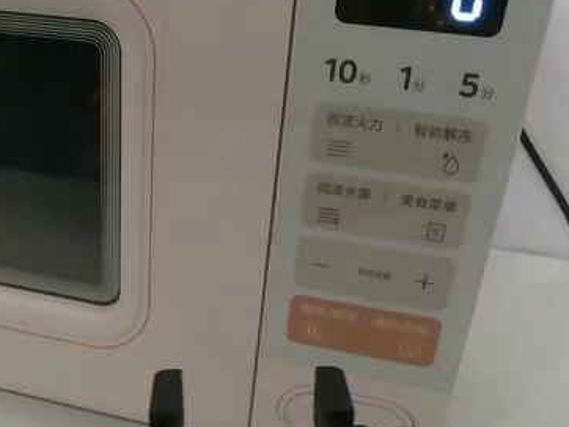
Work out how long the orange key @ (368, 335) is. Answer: Roughly 0.058 m
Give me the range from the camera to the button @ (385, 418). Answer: Roughly 0.255 m
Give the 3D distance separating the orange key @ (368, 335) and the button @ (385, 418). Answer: Roughly 0.041 m
